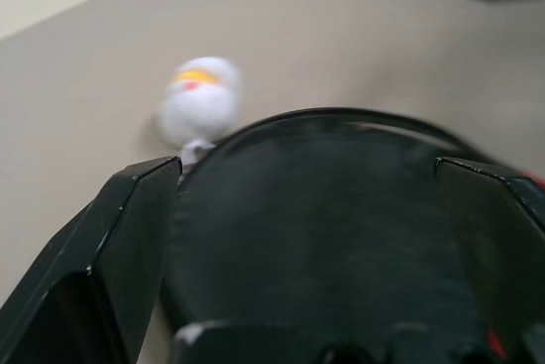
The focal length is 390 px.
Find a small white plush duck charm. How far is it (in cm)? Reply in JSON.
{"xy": [199, 107], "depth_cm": 25.2}
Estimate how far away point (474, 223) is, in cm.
8.4
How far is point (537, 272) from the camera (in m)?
0.065
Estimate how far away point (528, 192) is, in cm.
7.3
